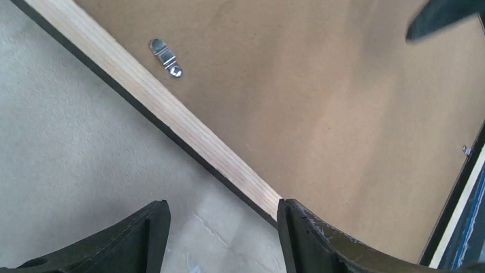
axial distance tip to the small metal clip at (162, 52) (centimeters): 6
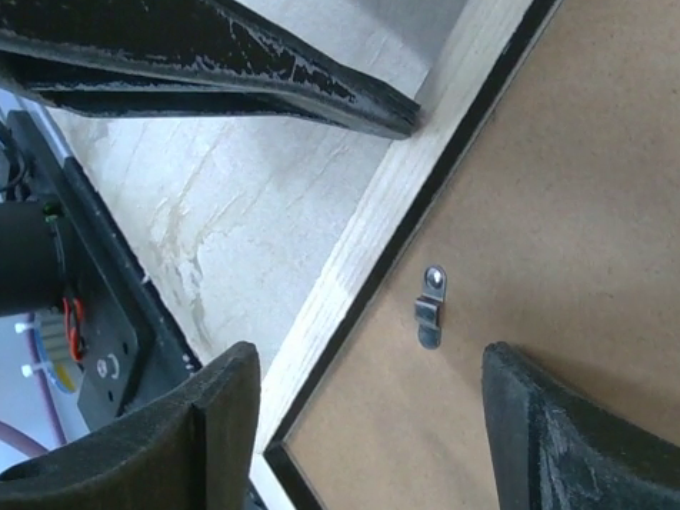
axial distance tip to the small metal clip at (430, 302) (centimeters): 2
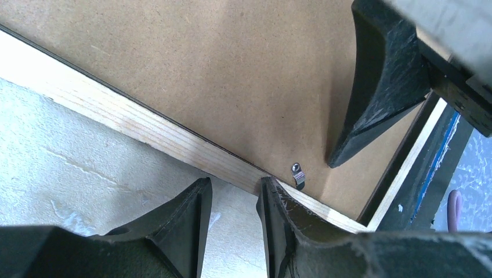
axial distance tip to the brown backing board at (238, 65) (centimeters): 4
